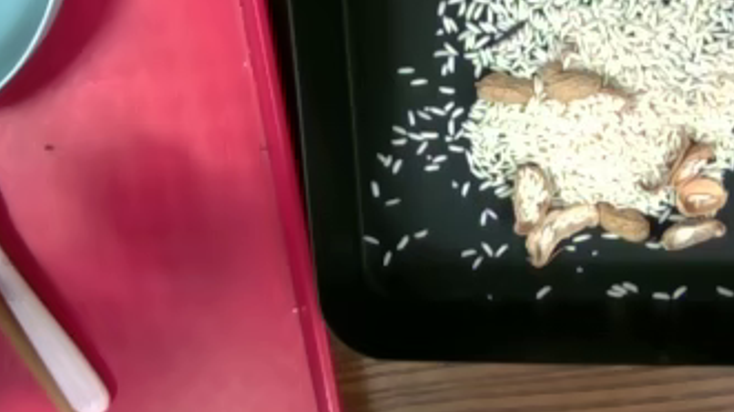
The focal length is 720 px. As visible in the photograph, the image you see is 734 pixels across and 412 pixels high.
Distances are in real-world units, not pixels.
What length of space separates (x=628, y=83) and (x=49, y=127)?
0.245 m

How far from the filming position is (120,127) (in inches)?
12.41

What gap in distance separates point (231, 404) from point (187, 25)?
0.174 metres

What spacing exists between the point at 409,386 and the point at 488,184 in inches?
3.93

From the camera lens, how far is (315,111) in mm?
274

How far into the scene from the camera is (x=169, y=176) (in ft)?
1.039

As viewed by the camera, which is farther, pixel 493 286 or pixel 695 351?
pixel 493 286

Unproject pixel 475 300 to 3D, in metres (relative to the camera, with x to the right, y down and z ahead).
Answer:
(0.046, 0.040, 0.303)

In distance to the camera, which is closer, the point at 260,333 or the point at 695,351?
the point at 695,351

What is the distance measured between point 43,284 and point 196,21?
0.149m

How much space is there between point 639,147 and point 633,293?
6.1 cm

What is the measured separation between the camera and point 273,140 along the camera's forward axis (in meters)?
0.297

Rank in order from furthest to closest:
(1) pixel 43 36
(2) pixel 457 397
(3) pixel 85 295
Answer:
(3) pixel 85 295, (2) pixel 457 397, (1) pixel 43 36

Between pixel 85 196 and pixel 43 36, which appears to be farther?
pixel 85 196

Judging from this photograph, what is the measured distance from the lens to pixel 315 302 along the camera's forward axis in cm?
31.1

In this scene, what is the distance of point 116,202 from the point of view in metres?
0.326

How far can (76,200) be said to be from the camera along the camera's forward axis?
32.9 centimetres

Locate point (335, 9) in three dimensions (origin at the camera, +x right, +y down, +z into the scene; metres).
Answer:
(-0.012, -0.076, 0.278)

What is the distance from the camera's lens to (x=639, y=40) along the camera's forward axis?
0.855ft

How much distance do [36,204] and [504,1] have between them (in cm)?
22.7

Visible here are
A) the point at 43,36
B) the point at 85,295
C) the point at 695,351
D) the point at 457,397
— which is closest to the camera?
the point at 695,351

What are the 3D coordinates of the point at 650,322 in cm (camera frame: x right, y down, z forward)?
(11.4, 4.7, 28.5)

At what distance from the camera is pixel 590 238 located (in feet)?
0.935
